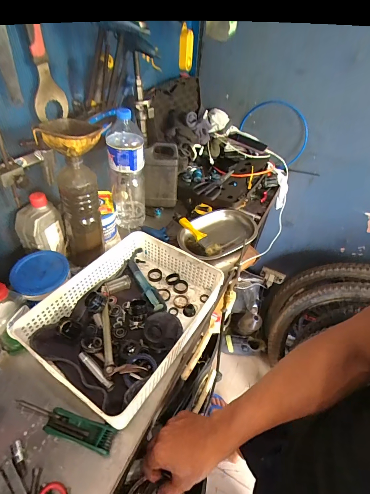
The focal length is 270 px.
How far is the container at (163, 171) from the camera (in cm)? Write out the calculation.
Opposite edges: (162, 142), (159, 207)
Actual size across the line of sight: about 19.6 cm
Apparent size = sqrt((162 - 159)^2 + (207 - 142)^2) = 65 px
Depth = focal length * actual size / apparent size = 270 * 19.6 / 65 = 81.4 cm
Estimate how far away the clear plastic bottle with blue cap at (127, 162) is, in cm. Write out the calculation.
Opposite edges: (124, 107), (127, 230)
Actual size across the line of sight: about 31.9 cm
Apparent size = sqrt((127 - 124)^2 + (230 - 107)^2) = 123 px
Depth = focal length * actual size / apparent size = 270 * 31.9 / 123 = 70.0 cm
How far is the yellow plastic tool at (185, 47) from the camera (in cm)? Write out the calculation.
Opposite edges: (185, 22), (183, 72)
Actual size across the line of sight: about 16.7 cm
Apparent size = sqrt((185 - 183)^2 + (72 - 22)^2) = 50 px
Depth = focal length * actual size / apparent size = 270 * 16.7 / 50 = 90.2 cm
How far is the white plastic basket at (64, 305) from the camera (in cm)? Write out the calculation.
Opposite edges: (174, 247), (68, 390)
Actual size across the line of sight: about 34.7 cm
Apparent size = sqrt((174 - 68)^2 + (390 - 247)^2) = 178 px
Depth = focal length * actual size / apparent size = 270 * 34.7 / 178 = 52.6 cm
